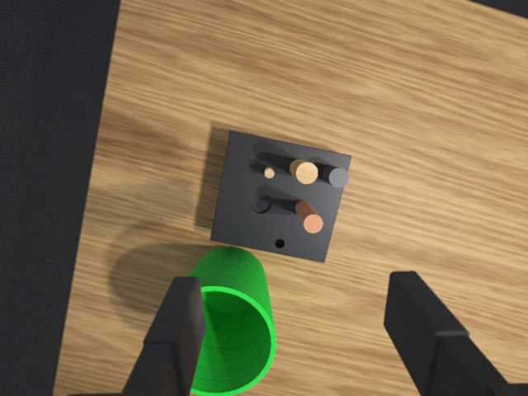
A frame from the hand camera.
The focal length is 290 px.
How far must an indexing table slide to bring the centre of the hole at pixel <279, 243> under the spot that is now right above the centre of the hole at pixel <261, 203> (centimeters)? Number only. 4.0
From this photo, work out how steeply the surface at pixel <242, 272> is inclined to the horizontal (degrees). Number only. 87
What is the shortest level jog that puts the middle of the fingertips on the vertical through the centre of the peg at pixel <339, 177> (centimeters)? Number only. 5.7
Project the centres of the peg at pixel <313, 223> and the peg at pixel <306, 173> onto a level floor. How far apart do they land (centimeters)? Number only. 3.5
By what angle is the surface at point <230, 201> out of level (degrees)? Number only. 0
